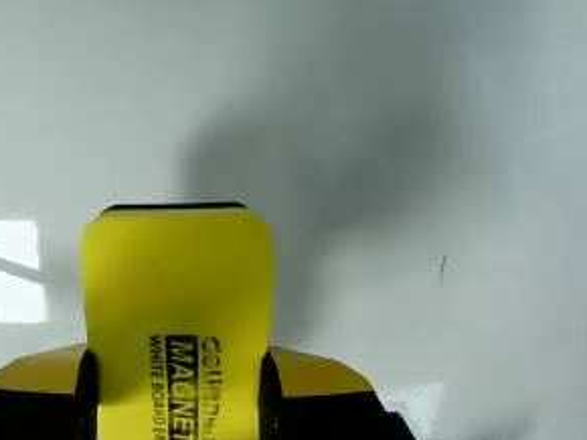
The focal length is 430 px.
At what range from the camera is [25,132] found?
5.97 inches

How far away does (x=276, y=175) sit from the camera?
0.186 metres

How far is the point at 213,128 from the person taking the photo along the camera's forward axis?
0.572 ft

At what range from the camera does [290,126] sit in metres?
0.183

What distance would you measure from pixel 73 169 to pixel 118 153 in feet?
0.068

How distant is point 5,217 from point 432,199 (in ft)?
0.670

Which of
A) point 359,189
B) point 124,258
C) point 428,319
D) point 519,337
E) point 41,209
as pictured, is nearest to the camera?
point 124,258

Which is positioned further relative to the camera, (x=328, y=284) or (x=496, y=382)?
(x=496, y=382)

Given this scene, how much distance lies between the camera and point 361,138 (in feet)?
0.636

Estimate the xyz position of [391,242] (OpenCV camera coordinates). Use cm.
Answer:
(4.9, 1.2, 20.9)

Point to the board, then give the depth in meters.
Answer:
(126, 15), 0.154 meters

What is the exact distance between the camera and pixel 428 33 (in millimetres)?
195

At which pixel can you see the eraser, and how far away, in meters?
[179,331], 0.096 meters

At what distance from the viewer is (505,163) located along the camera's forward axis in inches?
8.76

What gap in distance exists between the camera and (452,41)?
200mm

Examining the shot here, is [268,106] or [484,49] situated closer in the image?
[268,106]

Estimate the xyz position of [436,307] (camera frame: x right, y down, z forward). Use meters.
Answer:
(0.081, 0.049, 0.226)

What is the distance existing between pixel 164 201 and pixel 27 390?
114mm

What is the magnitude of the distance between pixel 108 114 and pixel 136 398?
0.118 meters
